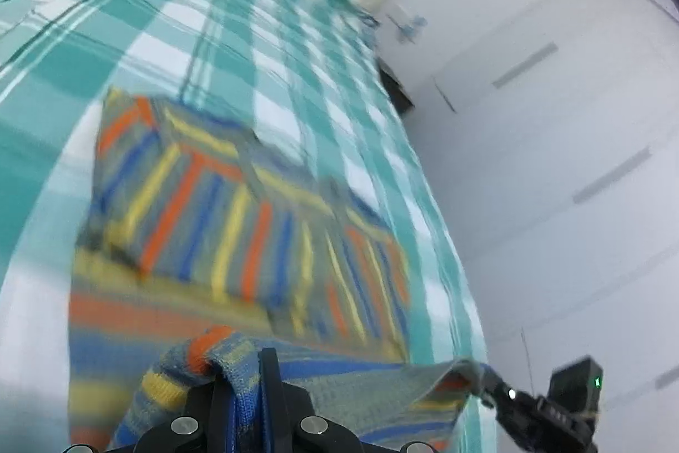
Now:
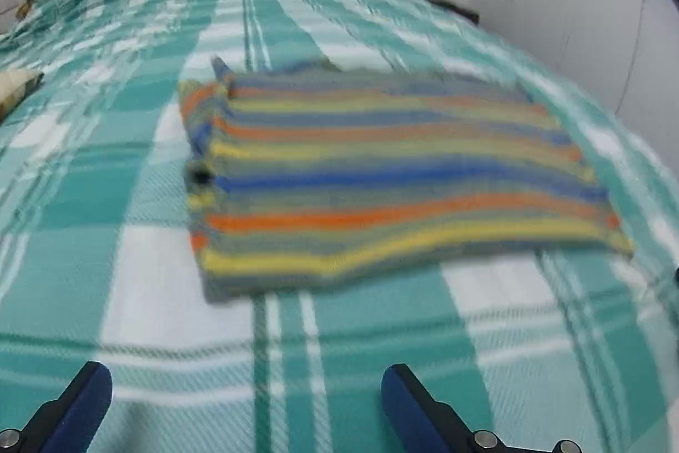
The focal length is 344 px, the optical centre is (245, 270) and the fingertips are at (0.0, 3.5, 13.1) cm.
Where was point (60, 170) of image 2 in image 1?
out of view
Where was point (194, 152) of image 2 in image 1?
[97, 206]
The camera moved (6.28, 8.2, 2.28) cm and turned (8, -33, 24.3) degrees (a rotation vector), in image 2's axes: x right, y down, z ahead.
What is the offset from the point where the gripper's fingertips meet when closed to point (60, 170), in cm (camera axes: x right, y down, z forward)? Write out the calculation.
Same point in image 1: out of view, so can't triangulate
Estimated depth ≈ 23.4 cm
Right of the camera ≈ -14.6 cm
Down from the camera ≈ -7.9 cm
From the fingertips = (right, down, depth) − fingertips = (-14.6, -7.9, 23.4) − (0.0, 3.5, 13.1) = (-14.6, -11.4, 10.3) cm
If I closed now, would that point be between the fingertips? no
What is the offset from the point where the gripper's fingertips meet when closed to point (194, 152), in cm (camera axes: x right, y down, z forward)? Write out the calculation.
Same point in image 1: (97, 206)
Lens distortion: small
Corrected for the turn = (97, 206) rotated by (-8, 33, -24.3) degrees = (297, 278)
Shift in y = 278 − 152 = 126 px
Pixels from centre = 278 − 270 = 8 px
Depth = (focal length × move down − pixels from centre × move ahead) ÷ shift = (344 × 8.2 − 8 × 2.28) ÷ 126 = (2820.8 − 18.24) ÷ 126 = 2802.56 ÷ 126 = 22.2 cm
Right of the camera ≈ -3.5 cm
Down from the camera ≈ -8.0 cm
From the fingertips = (right, down, depth) − fingertips = (-3.5, -8.0, 22.2) − (0.0, 3.5, 13.1) = (-3.5, -11.5, 9.1) cm
If I closed now, would that point be between the fingertips? no
